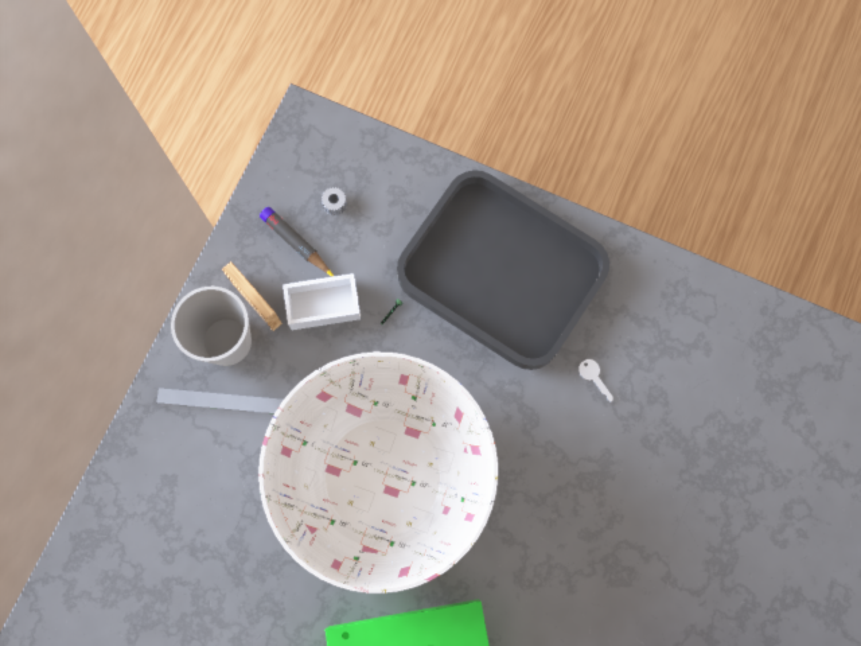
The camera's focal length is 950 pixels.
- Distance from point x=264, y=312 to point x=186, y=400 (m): 0.12
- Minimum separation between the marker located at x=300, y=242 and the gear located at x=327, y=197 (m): 0.04
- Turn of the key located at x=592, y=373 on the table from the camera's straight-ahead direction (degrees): 45
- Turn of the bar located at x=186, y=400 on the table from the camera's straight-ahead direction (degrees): 87
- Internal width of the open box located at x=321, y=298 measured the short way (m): 0.03
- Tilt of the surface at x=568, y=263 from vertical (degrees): 90
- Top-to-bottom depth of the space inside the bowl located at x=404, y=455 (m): 0.10
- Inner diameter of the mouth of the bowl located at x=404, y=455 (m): 0.20
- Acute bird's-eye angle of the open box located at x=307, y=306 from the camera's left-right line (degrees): 9
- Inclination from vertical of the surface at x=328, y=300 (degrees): 90
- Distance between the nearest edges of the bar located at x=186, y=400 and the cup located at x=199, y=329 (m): 0.03
